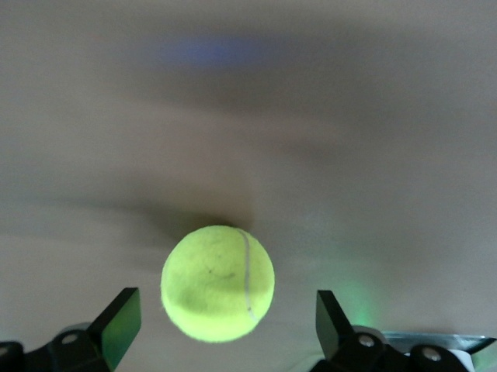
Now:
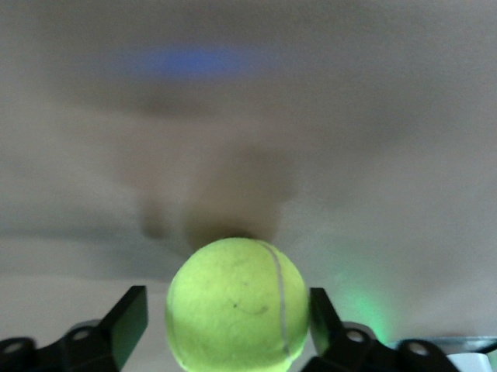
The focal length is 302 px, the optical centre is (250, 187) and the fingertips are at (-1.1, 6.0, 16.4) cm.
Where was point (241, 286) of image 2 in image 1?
[216, 258]
